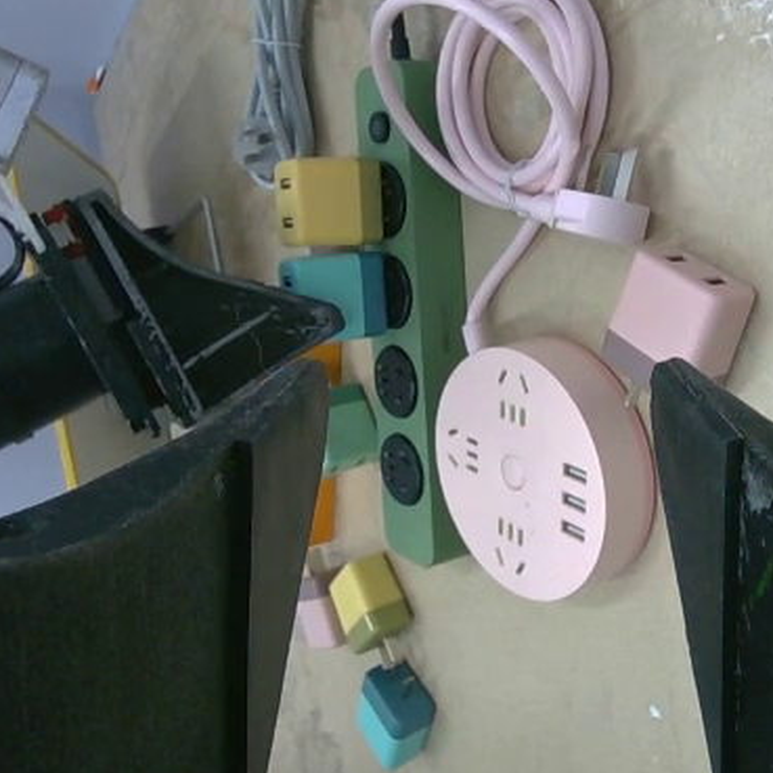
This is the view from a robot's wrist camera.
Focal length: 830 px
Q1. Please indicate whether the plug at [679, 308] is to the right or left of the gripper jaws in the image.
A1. right

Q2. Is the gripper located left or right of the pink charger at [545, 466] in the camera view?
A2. left

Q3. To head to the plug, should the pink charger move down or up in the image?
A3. up

